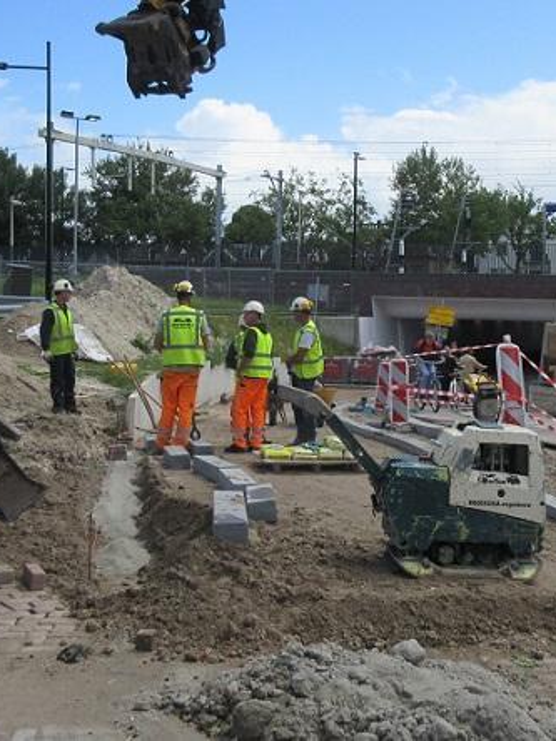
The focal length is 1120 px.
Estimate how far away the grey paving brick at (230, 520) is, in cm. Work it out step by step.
Edges: (231, 490), (231, 544)
Actual size ≈ 35.7 cm
Apparent size = 544 - 490 = 54 px
Depth = focal length × actual size / apparent size = 1120 × 35.7 / 54 = 740.4 cm
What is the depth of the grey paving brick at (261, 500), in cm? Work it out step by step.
Edges: (261, 482), (261, 521)
Actual size ≈ 28.5 cm
Apparent size = 521 - 482 = 39 px
Depth = focal length × actual size / apparent size = 1120 × 28.5 / 39 = 818.5 cm
